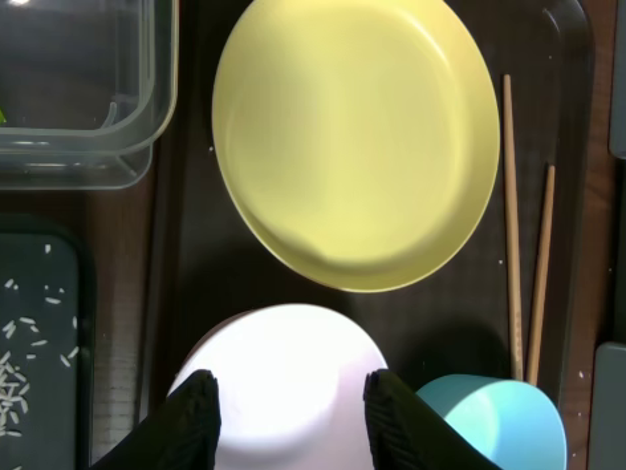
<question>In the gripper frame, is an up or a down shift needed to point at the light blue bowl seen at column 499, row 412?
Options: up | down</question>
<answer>down</answer>
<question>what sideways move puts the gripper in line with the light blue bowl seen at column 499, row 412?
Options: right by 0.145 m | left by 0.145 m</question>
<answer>right by 0.145 m</answer>
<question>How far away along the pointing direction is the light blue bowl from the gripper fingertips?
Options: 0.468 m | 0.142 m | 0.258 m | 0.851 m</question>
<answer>0.142 m</answer>
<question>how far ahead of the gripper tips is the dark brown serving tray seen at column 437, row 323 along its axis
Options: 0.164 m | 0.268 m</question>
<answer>0.164 m</answer>
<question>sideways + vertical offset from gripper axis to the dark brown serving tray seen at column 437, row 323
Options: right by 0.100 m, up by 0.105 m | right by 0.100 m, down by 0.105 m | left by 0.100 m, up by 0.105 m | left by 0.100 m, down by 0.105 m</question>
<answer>right by 0.100 m, down by 0.105 m</answer>
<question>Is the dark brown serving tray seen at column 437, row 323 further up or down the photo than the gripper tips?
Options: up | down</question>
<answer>up</answer>
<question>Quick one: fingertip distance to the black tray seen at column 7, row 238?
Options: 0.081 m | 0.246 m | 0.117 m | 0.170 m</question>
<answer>0.170 m</answer>
